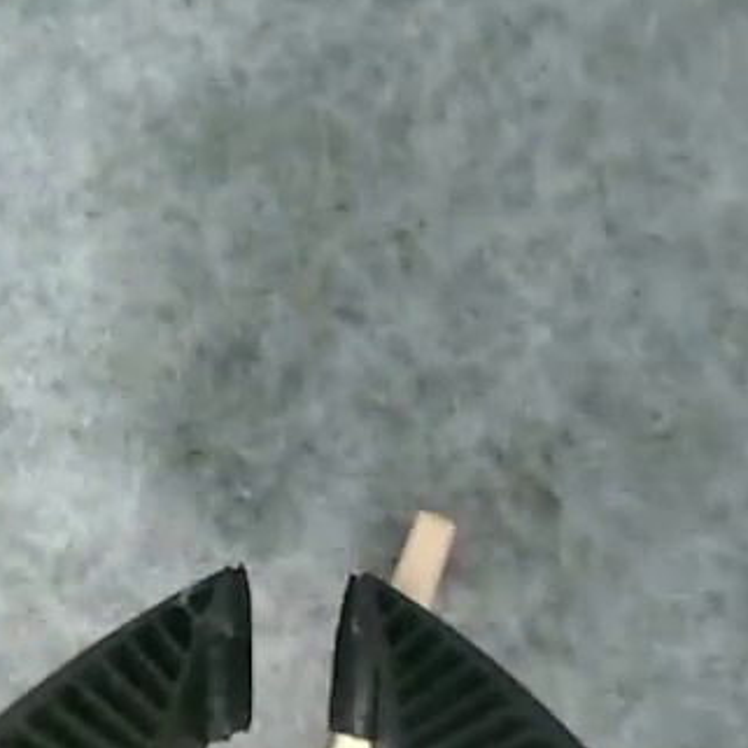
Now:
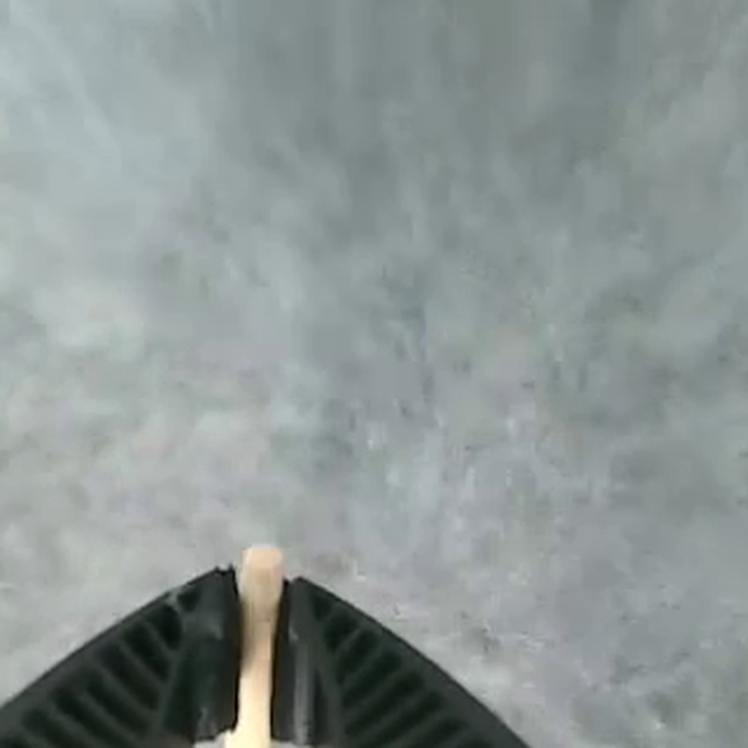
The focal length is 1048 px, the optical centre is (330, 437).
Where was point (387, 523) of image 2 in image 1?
out of view
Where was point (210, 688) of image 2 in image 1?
on the gripper
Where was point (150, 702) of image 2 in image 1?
on the gripper
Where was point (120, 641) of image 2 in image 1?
on the gripper
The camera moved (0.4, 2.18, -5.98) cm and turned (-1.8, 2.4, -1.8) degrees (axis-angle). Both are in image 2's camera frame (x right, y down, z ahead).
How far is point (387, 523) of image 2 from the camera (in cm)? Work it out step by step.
Same point in image 1: out of view, so can't triangulate
Depth by eye: about 19.5 cm
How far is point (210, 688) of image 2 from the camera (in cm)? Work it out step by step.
Same point in image 1: it moves with the camera, so can't triangulate
Depth by eye: about 11.4 cm
